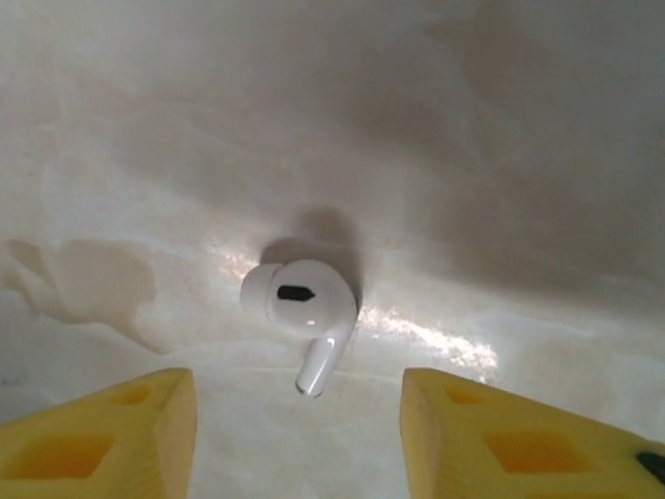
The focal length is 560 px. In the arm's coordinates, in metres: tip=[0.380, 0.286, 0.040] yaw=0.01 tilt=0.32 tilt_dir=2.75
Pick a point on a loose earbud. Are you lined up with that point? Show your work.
Loose earbud: at (299, 311)
Going straight down, the gripper lands at: (323, 338)
Error right in the image ~ -0.004 m
Error up in the image ~ 0.007 m
Image right, in the arm's axes = (cos(yaw), sin(yaw)) = (cos(0.01), sin(0.01)) = (1.000, 0.010)
Image up, in the arm's axes = (-sin(yaw), cos(yaw)) = (-0.010, 1.000)
Move = error right * image right + error up * image up = -0.004 * (1.000, 0.010) + 0.007 * (-0.010, 1.000) = (-0.004, 0.007) m
Goal = tip + move = (0.380, 0.286) + (-0.004, 0.007) = (0.376, 0.293) m
Length of the move = sqrt((-0.004)**2 + 0.007**2) = 0.008 m
Lined up (within 0.02 m)? 0.008 < 0.02, so yes
